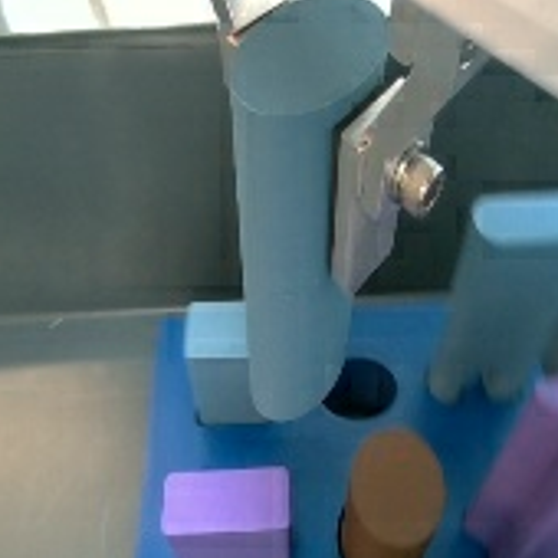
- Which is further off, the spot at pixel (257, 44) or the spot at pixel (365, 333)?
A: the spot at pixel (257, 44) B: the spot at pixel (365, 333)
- B
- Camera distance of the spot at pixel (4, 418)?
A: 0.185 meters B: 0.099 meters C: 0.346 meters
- C
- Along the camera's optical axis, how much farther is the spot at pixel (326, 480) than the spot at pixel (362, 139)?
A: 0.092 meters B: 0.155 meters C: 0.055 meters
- B
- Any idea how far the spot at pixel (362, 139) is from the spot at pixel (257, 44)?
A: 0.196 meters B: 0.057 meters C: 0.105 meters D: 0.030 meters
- D
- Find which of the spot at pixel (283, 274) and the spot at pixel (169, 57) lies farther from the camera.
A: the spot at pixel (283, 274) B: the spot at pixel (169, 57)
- B
